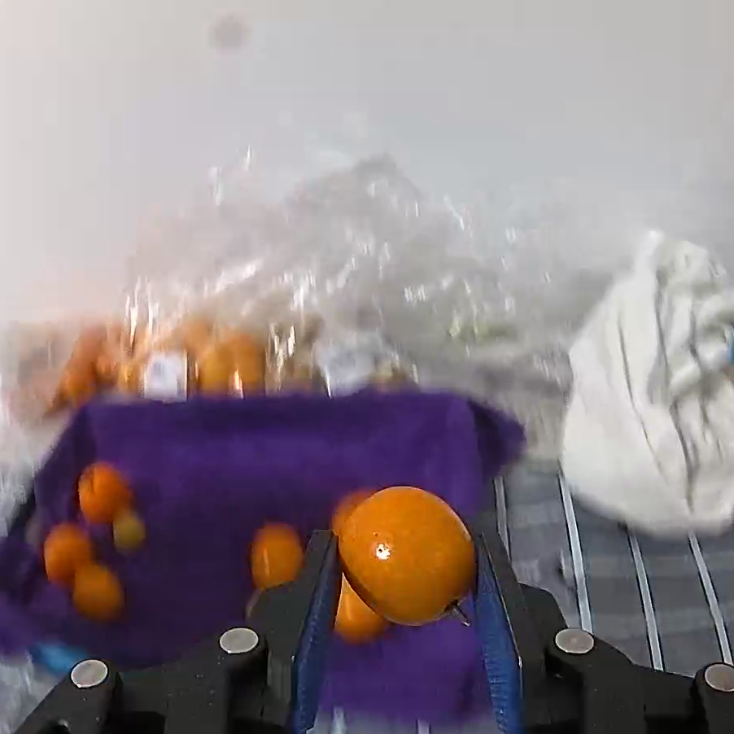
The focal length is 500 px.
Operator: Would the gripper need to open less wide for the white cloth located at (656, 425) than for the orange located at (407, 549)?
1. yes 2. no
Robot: 2
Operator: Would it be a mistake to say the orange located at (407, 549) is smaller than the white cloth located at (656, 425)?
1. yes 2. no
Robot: 2
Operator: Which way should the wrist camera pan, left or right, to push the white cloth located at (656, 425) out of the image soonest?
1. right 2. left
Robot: 2
